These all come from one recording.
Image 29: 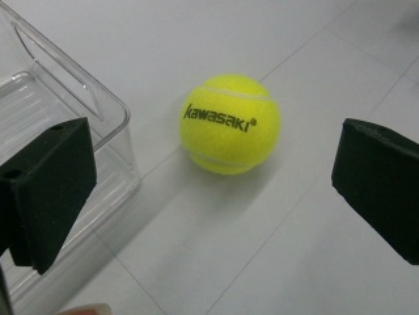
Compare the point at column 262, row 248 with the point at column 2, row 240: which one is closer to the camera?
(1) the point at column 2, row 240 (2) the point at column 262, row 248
(1)
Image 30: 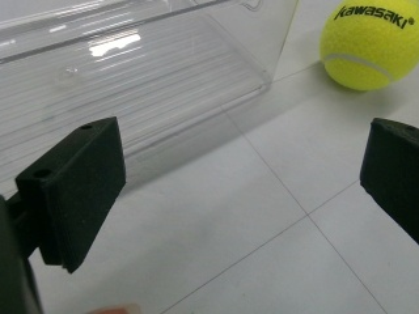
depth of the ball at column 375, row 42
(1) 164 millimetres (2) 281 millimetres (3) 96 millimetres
(1)
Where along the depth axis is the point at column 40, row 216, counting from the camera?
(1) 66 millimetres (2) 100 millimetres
(1)
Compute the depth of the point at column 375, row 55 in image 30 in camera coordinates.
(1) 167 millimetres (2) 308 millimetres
(1)
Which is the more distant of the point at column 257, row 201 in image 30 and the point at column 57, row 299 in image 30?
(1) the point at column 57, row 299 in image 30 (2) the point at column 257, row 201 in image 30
(2)
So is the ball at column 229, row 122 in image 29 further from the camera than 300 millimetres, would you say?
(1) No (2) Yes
(1)
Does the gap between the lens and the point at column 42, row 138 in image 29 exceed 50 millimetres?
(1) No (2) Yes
(2)
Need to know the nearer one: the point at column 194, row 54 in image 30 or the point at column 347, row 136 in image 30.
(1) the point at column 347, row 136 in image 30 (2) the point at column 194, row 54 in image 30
(2)
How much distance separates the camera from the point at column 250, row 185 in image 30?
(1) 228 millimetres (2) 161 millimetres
(2)
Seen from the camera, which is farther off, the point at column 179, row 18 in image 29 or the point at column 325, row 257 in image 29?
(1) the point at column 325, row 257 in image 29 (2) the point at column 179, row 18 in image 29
(2)
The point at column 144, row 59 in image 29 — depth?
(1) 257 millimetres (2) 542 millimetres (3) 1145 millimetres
(1)
